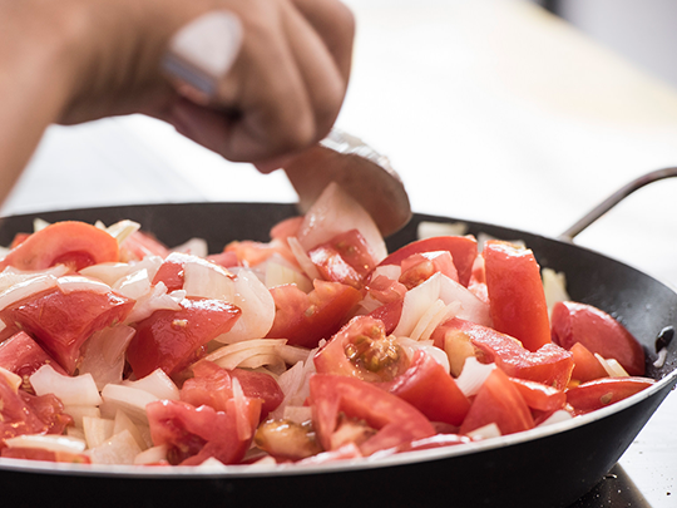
How distant is the tomato flesh at pixel (597,335) from the pile of chopped vegetables at pixel (263,346)?
(a) 28 cm
(b) 9 cm
(c) 47 cm
(d) 16 cm
=> (d) 16 cm
How long do you think the chopped tomato at pixel (512,354) is?
(a) 5 cm
(b) 4 cm
=> (a) 5 cm
The pile of chopped vegetables at pixel (263,346) is how far from the camera?
(a) 51 cm
(b) 85 cm
(c) 143 cm
=> (a) 51 cm
